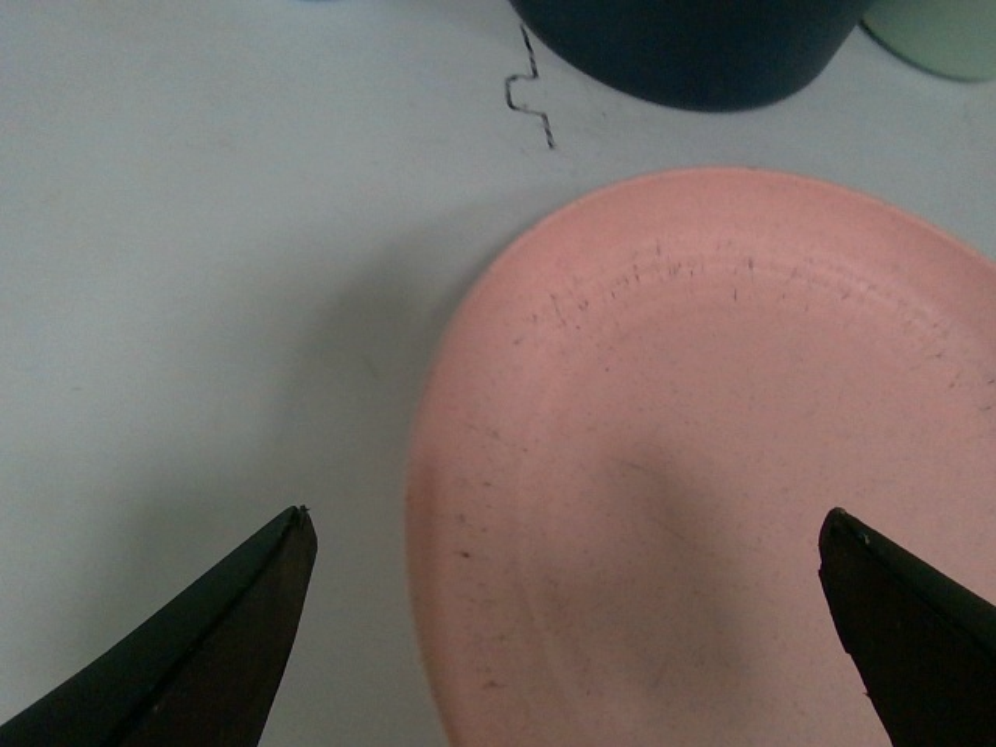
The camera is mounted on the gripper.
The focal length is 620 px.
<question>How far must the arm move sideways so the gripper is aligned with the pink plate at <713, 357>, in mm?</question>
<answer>right: 60 mm</answer>
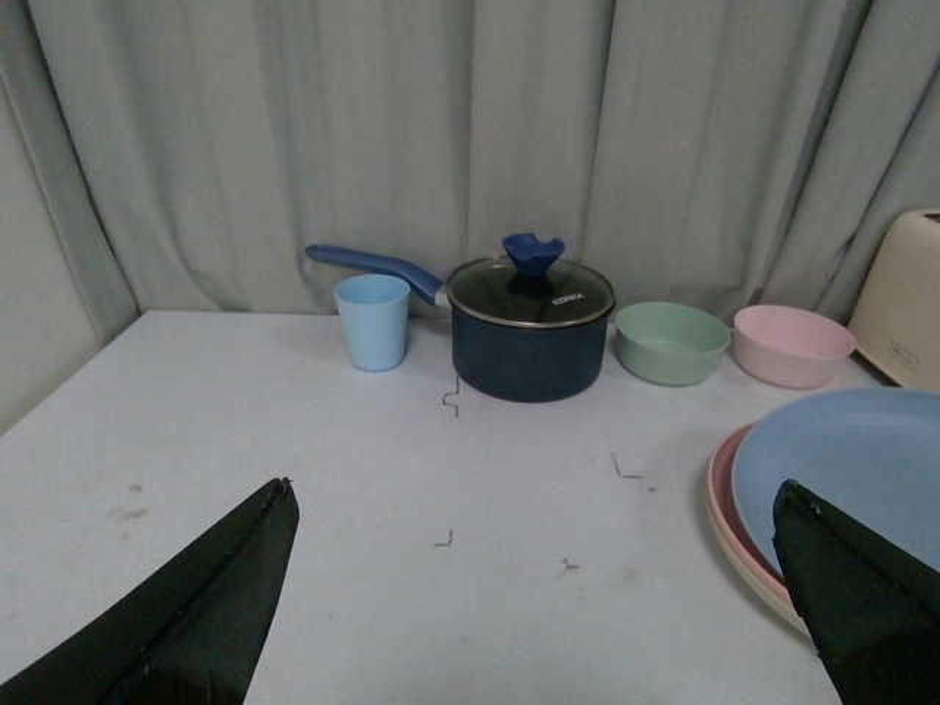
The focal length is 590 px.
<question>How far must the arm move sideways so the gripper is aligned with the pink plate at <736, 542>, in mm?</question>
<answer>right: 164 mm</answer>
